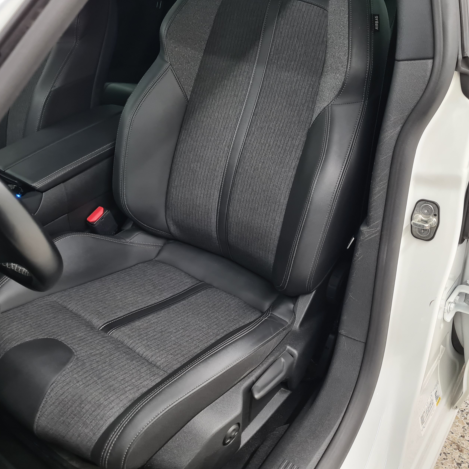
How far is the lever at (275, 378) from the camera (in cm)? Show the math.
Edge pixels: (253, 396), (293, 357)
Real span ≈ 10.1 cm
Apparent span = √((293 - 253)² + (396 - 357)²) = 56 px
Focal length ≈ 560 px
Depth = focal length × real span / apparent span = 560 × 10.1 / 56 = 101.0 cm
